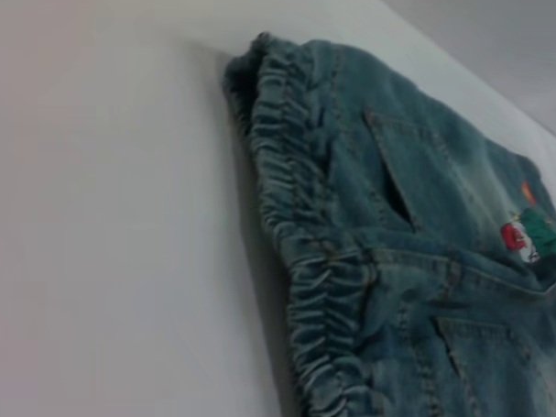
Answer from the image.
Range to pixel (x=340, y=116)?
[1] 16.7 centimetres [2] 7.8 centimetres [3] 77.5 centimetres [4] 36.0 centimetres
[4] 36.0 centimetres
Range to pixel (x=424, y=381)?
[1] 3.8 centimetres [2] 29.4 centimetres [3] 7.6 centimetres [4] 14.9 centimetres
[2] 29.4 centimetres
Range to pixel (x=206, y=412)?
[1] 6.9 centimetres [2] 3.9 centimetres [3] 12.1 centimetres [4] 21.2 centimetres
[4] 21.2 centimetres
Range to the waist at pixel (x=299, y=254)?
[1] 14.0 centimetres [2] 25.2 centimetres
[2] 25.2 centimetres
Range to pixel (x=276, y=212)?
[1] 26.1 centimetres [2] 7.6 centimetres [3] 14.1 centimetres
[1] 26.1 centimetres
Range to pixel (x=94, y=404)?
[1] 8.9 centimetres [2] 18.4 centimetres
[2] 18.4 centimetres
